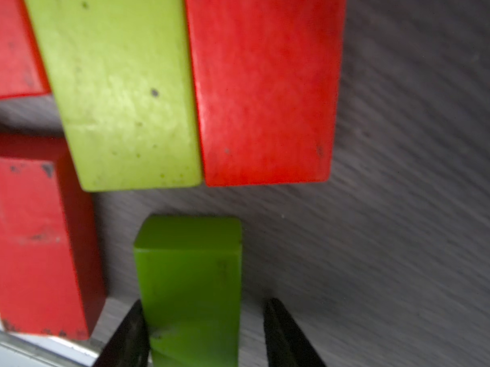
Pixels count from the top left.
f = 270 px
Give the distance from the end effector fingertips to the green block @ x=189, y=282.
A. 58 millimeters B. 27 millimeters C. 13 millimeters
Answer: B
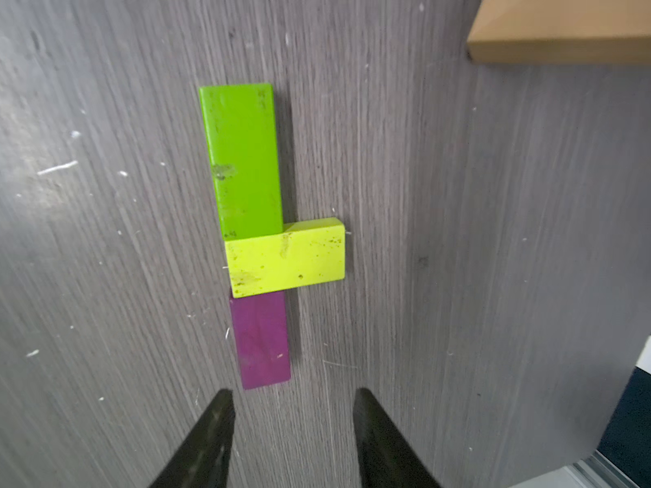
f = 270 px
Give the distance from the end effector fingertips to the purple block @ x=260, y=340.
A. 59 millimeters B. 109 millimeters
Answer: A
